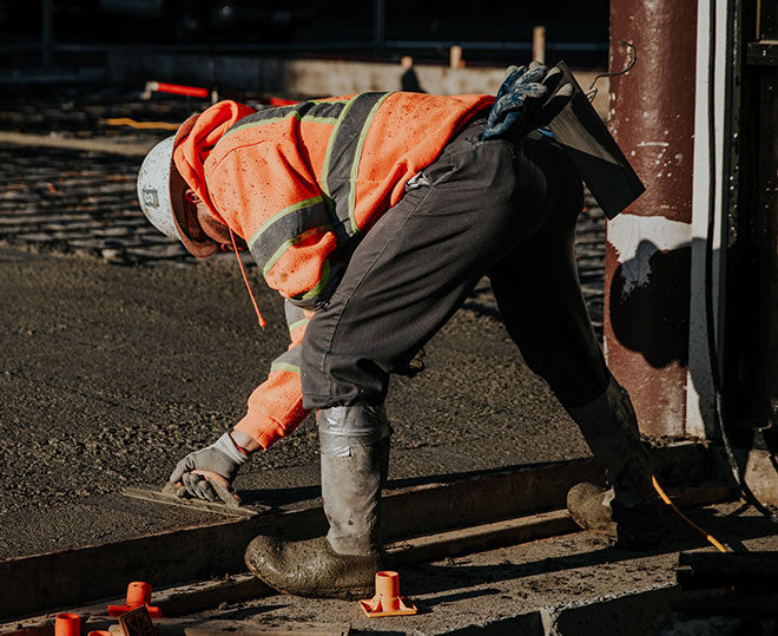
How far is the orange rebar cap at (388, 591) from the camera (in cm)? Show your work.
Opposite edges: (359, 606), (416, 607)
True span ≈ 15.1 cm
Apparent span = √((416 - 359)² + (607 - 606)²) = 57 px
Focal length ≈ 2670 px
Depth = focal length · true span / apparent span = 2670 · 15.1 / 57 = 707.3 cm
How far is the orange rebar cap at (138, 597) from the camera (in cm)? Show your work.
Opposite edges: (107, 609), (161, 610)
True span ≈ 13.8 cm
Apparent span = √((161 - 107)² + (610 - 609)²) = 54 px
Depth = focal length · true span / apparent span = 2670 · 13.8 / 54 = 682.3 cm
